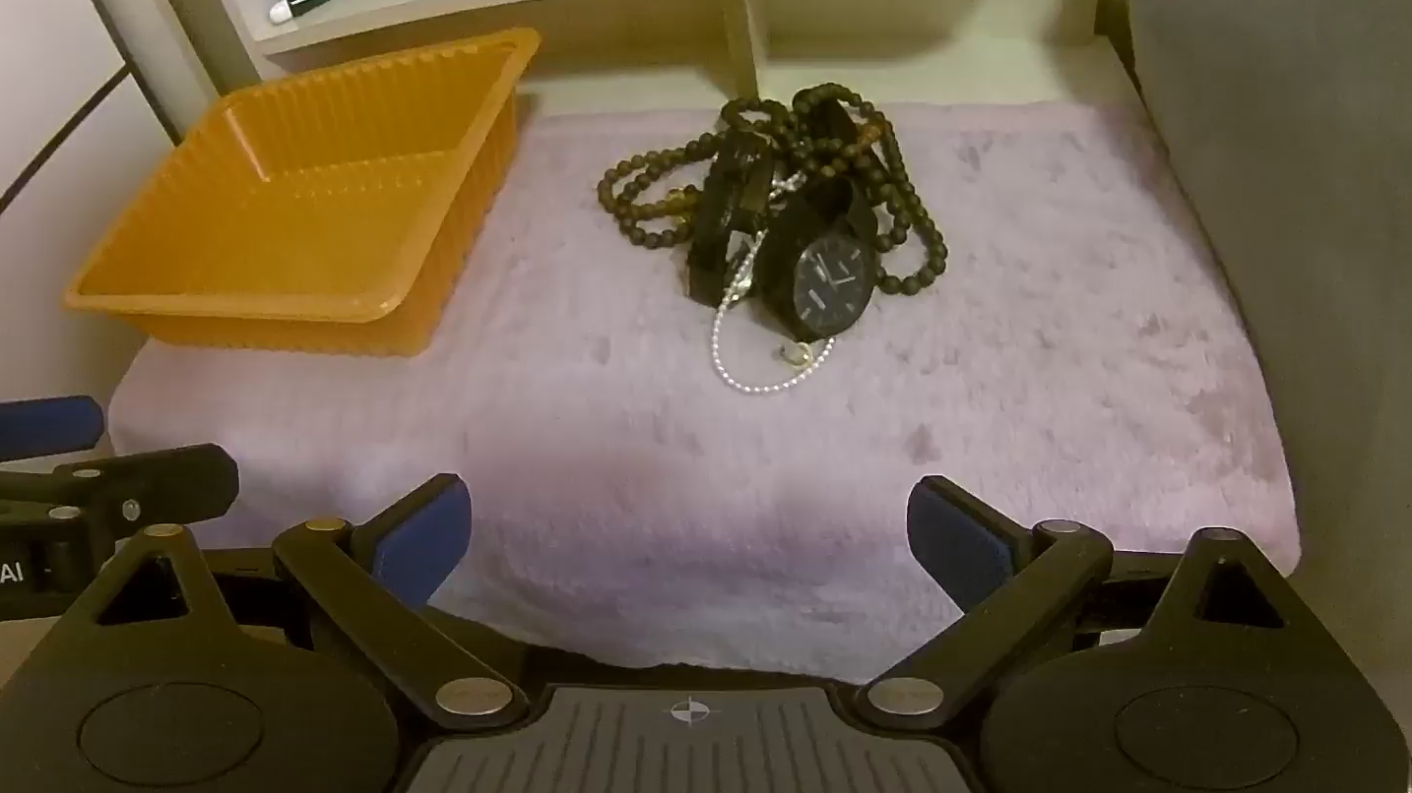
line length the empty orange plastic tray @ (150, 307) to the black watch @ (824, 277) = 34.1 cm
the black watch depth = 29.5 cm
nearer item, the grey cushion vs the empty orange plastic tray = the grey cushion
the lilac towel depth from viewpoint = 26.6 cm
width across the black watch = 6.4 cm
